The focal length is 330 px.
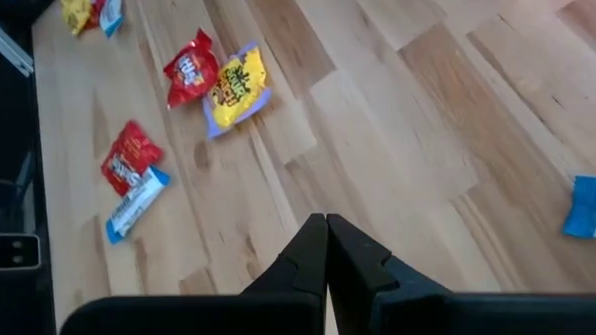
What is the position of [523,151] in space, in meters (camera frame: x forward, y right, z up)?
(0.200, 0.140, 0.010)

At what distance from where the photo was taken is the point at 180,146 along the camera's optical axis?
33.6 cm

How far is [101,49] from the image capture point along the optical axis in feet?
1.474

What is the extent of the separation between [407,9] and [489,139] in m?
0.123

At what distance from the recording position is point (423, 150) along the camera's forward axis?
0.227 m

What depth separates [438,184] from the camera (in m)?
0.218

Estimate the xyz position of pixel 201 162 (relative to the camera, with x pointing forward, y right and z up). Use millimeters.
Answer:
(317, -94, 4)

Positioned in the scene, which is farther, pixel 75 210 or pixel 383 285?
pixel 75 210

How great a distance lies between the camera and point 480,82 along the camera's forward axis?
0.725ft

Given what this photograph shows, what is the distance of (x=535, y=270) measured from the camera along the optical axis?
0.184 m

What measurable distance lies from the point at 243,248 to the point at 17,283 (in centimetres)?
29.0

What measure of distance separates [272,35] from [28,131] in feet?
1.398

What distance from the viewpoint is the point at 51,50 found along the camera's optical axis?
51.6 centimetres

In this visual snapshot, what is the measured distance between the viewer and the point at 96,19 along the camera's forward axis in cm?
46.5

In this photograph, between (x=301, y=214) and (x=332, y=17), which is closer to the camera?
(x=301, y=214)

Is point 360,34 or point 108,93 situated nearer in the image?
point 360,34

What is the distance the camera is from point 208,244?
0.291 metres

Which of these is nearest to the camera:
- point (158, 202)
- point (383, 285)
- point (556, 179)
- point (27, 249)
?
point (383, 285)

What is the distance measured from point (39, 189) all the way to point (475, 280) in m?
0.519

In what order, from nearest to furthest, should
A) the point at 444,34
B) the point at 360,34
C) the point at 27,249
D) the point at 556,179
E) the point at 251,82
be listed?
the point at 556,179 → the point at 444,34 → the point at 360,34 → the point at 251,82 → the point at 27,249

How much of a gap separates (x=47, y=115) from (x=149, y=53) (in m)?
0.210

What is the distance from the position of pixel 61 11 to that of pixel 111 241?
1.409ft

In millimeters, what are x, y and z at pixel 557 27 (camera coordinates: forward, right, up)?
(208, 167, 90)
